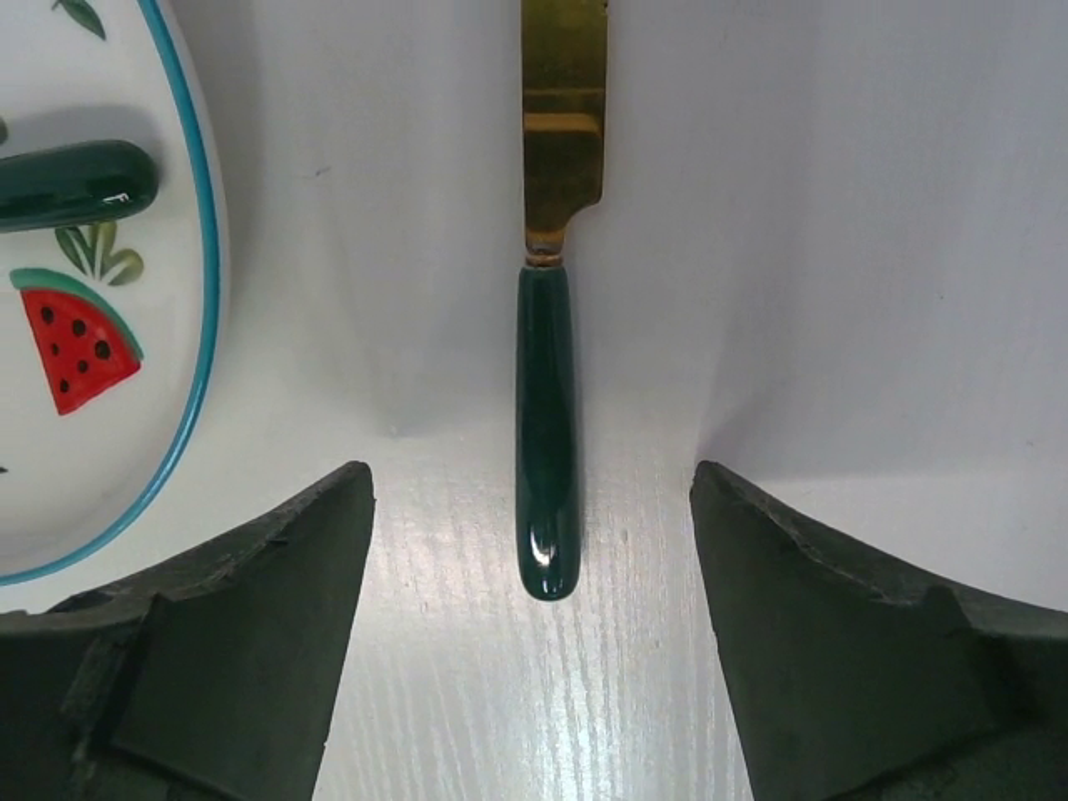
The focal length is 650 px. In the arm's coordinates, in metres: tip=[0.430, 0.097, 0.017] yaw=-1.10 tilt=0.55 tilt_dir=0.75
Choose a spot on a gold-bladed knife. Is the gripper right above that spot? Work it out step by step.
Gold-bladed knife: pixel (564, 32)
Where the gripper would land: (531, 472)
Gap right in the image ≈ 0.005 m
Gap up in the image ≈ 0.089 m
Image right, in the arm's axes = (cos(yaw), sin(yaw)) = (cos(-1.10), sin(-1.10)) = (0.454, -0.891)
Image up, in the arm's axes = (-sin(yaw), cos(yaw)) = (0.891, 0.454)
Move = gap right * image right + gap up * image up = 0.005 * (0.454, -0.891) + 0.089 * (0.891, 0.454) = (0.082, 0.036) m
Goal = tip + move = (0.430, 0.097) + (0.082, 0.036) = (0.512, 0.133) m
Distance to move = sqrt(0.082^2 + 0.036^2) = 0.090 m
Lined up (within 0.02 m)? 0.090 >= 0.02, so no
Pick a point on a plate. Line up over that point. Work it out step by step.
Plate: pixel (112, 307)
Where the gripper would land: (531, 472)
Gap right in the image ≈ -0.099 m
Gap up in the image ≈ 0.035 m
Image right, in the arm's axes = (cos(yaw), sin(yaw)) = (cos(-1.10), sin(-1.10)) = (0.454, -0.891)
Image up, in the arm's axes = (-sin(yaw), cos(yaw)) = (0.891, 0.454)
Move = gap right * image right + gap up * image up = -0.099 * (0.454, -0.891) + 0.035 * (0.891, 0.454) = (-0.014, 0.104) m
Goal = tip + move = (0.430, 0.097) + (-0.014, 0.104) = (0.416, 0.201) m
Distance to move = sqrt((-0.014)^2 + 0.104^2) = 0.105 m
Lined up already (within 0.02 m)? 0.105 >= 0.02, so no
